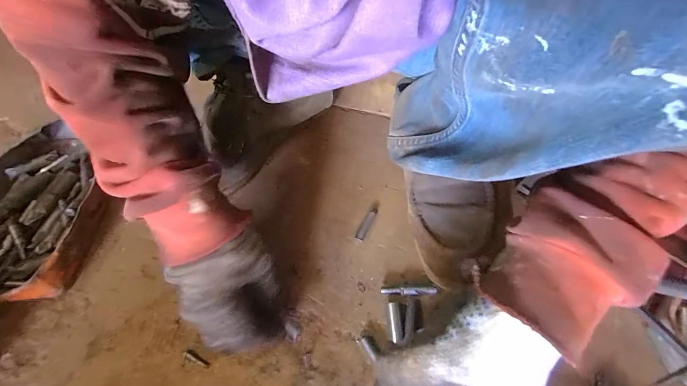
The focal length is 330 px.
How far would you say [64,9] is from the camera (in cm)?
19.2

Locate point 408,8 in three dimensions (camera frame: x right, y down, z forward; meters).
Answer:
(0.026, -0.073, 0.128)

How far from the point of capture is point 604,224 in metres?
0.208

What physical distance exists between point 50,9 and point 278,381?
1.121 ft

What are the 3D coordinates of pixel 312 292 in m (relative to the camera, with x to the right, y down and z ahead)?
(-0.035, 0.114, 0.375)

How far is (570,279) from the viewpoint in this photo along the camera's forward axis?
8.09 inches

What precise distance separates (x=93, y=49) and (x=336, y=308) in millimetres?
311

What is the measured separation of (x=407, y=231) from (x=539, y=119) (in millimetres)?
266

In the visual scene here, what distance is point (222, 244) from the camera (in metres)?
0.276

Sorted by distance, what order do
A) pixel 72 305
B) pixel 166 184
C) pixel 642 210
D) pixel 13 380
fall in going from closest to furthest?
1. pixel 642 210
2. pixel 166 184
3. pixel 13 380
4. pixel 72 305

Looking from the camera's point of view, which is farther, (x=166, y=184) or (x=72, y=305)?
(x=72, y=305)

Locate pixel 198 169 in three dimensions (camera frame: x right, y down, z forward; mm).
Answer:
(-121, -20, 269)

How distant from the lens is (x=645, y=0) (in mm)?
73

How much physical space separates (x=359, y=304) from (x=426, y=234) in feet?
0.357

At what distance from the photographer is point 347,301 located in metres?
0.368

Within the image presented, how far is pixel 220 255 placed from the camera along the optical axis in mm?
274

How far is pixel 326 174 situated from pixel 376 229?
10.4cm

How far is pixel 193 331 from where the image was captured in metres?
0.351

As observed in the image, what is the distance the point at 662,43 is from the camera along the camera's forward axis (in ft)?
0.242

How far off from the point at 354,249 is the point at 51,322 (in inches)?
13.57

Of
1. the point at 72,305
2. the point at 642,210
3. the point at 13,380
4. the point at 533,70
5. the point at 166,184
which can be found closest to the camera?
the point at 533,70

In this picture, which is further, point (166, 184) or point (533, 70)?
point (166, 184)

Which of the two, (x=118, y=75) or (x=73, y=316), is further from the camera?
(x=73, y=316)
